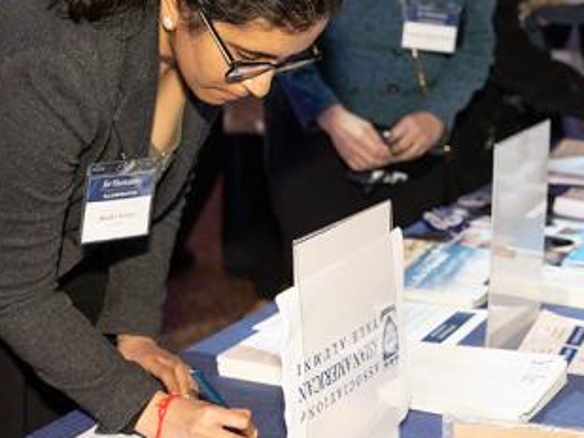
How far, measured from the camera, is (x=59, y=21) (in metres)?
1.54

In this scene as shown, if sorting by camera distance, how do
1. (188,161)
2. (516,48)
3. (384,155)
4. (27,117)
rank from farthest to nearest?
(516,48) → (384,155) → (188,161) → (27,117)

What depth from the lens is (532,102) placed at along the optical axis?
3.28 m

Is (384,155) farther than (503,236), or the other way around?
(384,155)

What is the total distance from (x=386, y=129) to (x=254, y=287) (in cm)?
162

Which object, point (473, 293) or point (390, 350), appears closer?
point (390, 350)

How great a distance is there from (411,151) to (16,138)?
1.36 meters

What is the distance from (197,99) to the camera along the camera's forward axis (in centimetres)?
176

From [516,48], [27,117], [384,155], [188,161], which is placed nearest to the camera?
[27,117]

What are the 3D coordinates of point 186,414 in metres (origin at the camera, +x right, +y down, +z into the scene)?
(-0.11, 0.21, 1.60)

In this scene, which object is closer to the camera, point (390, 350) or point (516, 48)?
point (390, 350)

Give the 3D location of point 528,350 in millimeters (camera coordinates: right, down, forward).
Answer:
(302, 167, 1912)

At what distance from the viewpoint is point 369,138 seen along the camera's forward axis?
2.68 meters

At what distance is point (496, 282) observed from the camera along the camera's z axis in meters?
1.83

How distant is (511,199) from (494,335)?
0.17 m

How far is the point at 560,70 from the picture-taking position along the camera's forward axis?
328 centimetres

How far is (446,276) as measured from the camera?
217 centimetres

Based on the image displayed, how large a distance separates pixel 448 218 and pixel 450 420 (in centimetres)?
88

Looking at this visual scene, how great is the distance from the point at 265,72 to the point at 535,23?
2154 millimetres

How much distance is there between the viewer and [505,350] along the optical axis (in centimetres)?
186

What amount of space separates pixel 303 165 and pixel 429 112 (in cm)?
27

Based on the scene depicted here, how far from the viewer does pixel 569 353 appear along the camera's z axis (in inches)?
74.8

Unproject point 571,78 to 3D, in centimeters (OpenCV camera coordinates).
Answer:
(62, -31, 329)
